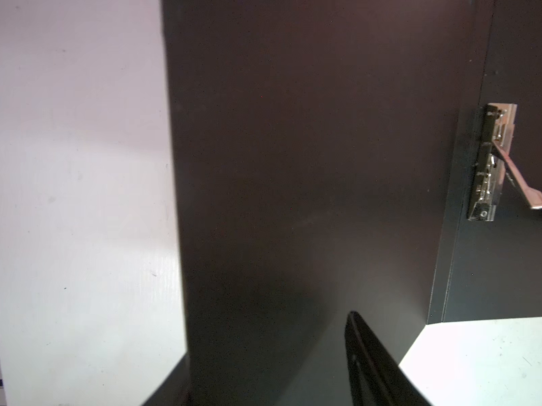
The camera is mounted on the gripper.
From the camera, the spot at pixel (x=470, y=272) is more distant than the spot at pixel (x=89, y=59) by 5.1cm.
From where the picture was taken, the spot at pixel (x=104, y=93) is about 17.3cm away.
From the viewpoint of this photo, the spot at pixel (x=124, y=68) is 17.1cm away.
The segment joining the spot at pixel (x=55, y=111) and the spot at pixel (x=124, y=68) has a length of 5.9cm.
